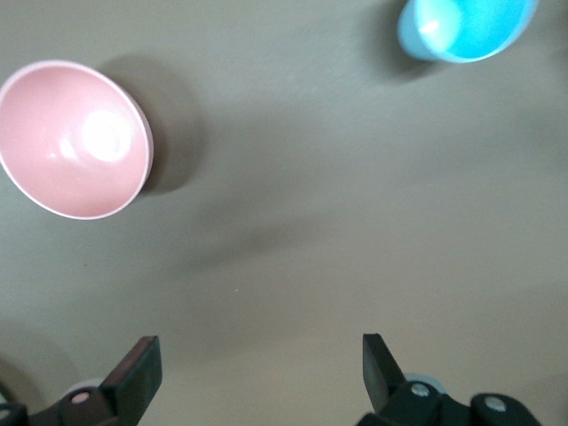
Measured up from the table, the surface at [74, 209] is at 4.3 centimetres.
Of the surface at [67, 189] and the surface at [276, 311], the surface at [276, 311] is lower.
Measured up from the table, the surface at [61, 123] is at 1.8 centimetres.
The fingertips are 21.7 centimetres off the table.
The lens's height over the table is 35.4 centimetres.
